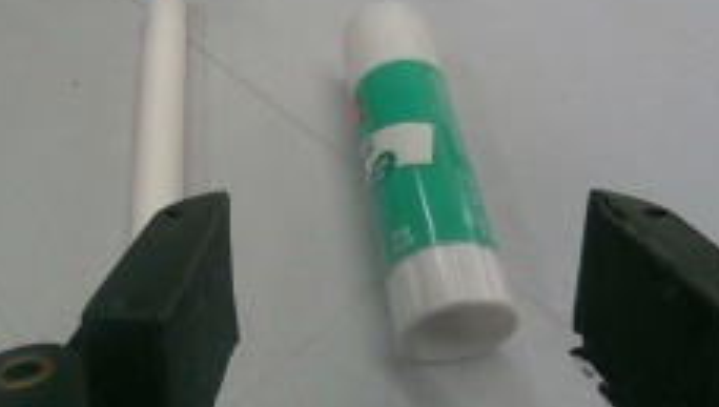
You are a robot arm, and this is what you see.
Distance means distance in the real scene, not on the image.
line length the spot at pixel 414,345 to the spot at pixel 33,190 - 0.114 meters
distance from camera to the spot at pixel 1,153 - 0.194 meters
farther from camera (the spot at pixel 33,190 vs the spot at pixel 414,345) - the spot at pixel 33,190
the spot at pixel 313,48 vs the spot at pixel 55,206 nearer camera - the spot at pixel 55,206
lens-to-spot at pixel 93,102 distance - 0.205 meters
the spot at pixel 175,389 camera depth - 0.068 meters
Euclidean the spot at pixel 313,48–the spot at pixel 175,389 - 0.163 meters
